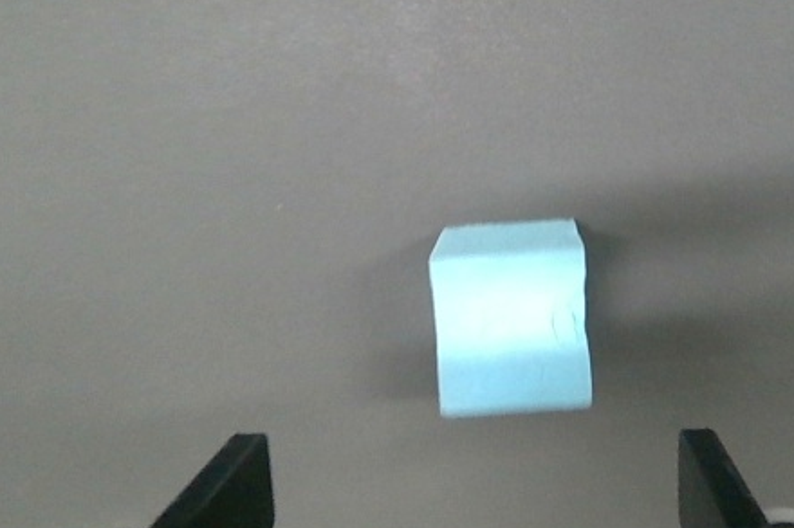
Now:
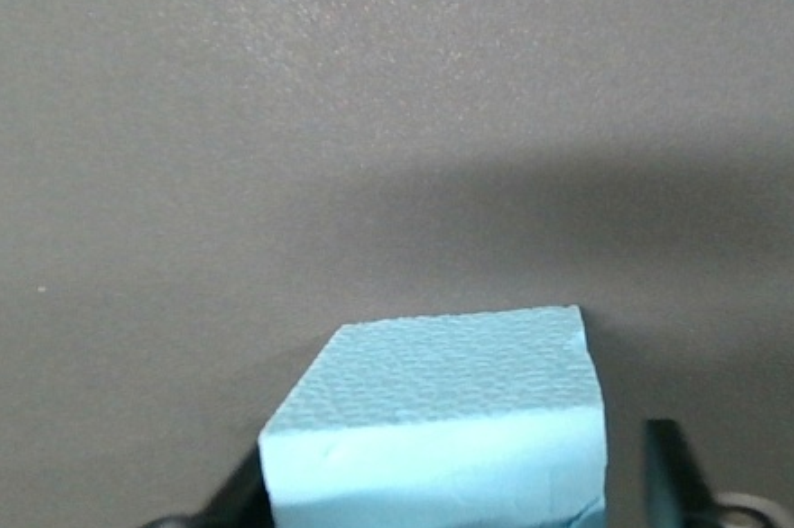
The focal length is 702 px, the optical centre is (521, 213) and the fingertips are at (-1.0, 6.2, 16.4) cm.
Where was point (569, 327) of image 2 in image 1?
[575, 230]
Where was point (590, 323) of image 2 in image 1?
[583, 227]
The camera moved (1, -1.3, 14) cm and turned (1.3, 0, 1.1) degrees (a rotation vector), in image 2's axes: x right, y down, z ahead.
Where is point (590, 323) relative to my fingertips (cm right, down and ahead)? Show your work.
Match in image 1: (583, 227)
Lens distortion: small
With the camera's turn undone = (583, 227) rotated by (-1.3, 0, -1.1) degrees = (583, 242)
Parallax in y = 242 − 323 = -81 px
Pixels from centre = 242 − 213 = 29 px
Depth = (focal length × move down − pixels from centre × move ahead) / parallax = (702 × (-1.3) − 29 × 14) / (-81) = (-912.6 − 406) / (-81) = -1318.6 / (-81) = 16.3 cm
Right of the camera = (x − centre x) × depth / focal length = (590 − 521) × 16.3 / 702 = 1.6 cm
Down from the camera = (y − centre y) × depth / focal length = (323 − 213) × 16.3 / 702 = 2.6 cm
From the fingertips = (right, down, depth) − fingertips = (1.6, 2.6, 16.3) − (-1.0, 6.2, 16.4) = (2.6, -3.6, -0.1) cm
Would the fingertips close on that exact spot? no
